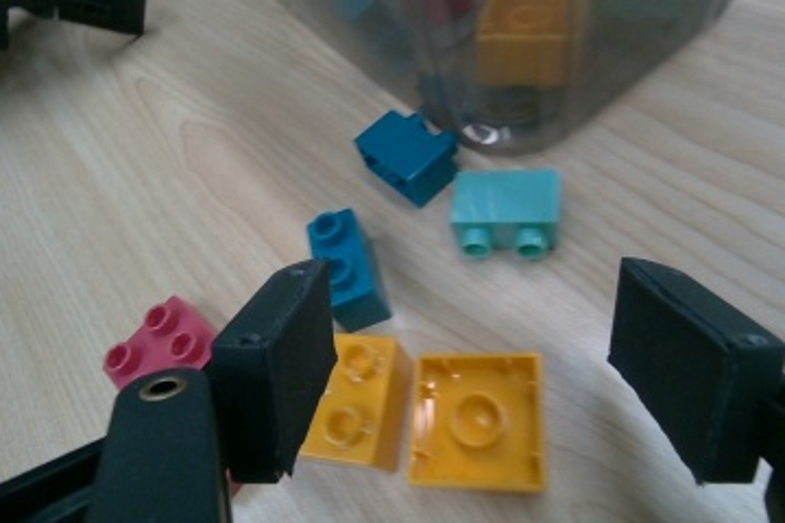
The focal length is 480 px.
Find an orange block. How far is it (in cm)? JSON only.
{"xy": [476, 441], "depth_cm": 11.3}
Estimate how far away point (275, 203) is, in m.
0.18
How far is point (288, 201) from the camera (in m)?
0.18
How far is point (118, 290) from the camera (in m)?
0.18
